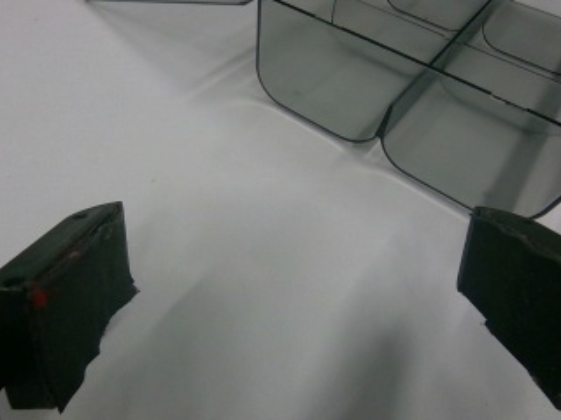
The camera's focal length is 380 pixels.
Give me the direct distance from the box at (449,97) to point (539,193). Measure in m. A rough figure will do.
About 0.04m.
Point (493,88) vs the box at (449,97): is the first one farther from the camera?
Yep.
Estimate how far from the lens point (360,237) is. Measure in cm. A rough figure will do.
About 13cm.
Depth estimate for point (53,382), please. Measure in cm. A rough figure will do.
About 6cm.
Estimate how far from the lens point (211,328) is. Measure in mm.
About 108mm.
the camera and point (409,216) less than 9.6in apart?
Yep.
